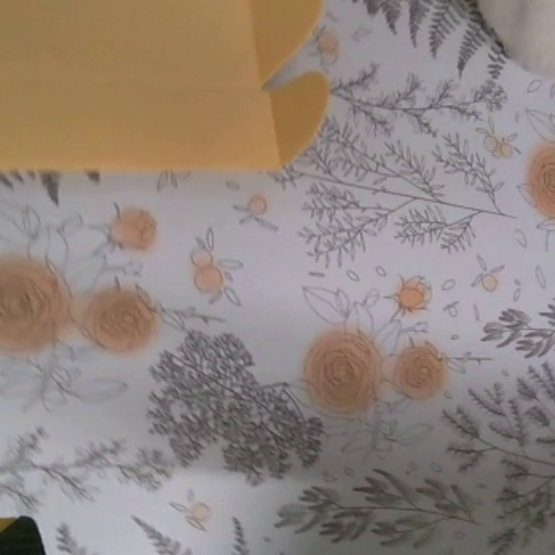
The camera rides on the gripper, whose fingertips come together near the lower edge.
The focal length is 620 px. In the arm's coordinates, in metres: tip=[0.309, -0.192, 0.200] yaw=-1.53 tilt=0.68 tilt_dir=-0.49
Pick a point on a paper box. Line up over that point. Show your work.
Paper box: pixel (75, 51)
Where the gripper would land: (146, 448)
Gap right in the picture ~ -0.033 m
Gap up in the picture ~ 0.166 m
Picture right, in the arm's axes = (cos(yaw), sin(yaw)) = (cos(-1.53), sin(-1.53)) = (0.041, -0.999)
Picture up, in the arm's axes = (-sin(yaw), cos(yaw)) = (0.999, 0.041)
Move = gap right * picture right + gap up * picture up = -0.033 * (0.041, -0.999) + 0.166 * (0.999, 0.041) = (0.164, 0.040) m
Goal = tip + move = (0.309, -0.192) + (0.164, 0.040) = (0.473, -0.152) m
Distance to move = sqrt(0.164**2 + 0.040**2) = 0.169 m
Already lined up (within 0.02 m)? 0.169 >= 0.02, so no
